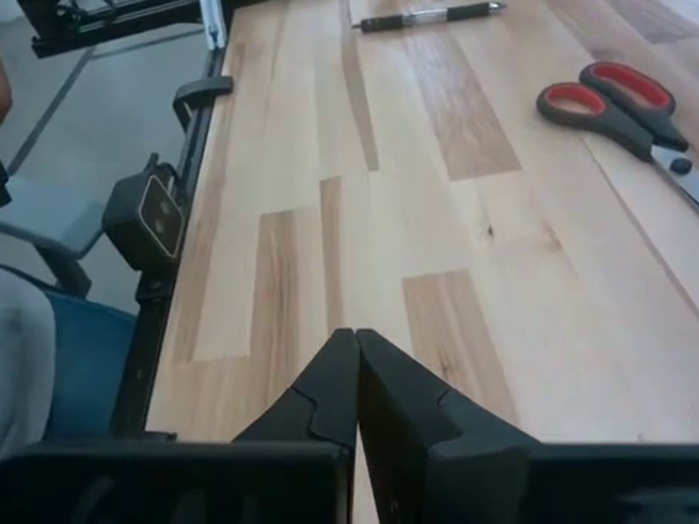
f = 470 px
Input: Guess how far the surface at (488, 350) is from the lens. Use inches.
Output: 9.3 in
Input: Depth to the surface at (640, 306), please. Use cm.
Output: 24.0 cm
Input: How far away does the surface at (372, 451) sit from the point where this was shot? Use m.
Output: 0.086 m
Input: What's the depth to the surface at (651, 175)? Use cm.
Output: 29.5 cm
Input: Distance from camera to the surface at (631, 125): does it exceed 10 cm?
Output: Yes
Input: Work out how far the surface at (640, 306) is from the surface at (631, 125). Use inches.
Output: 5.4 in
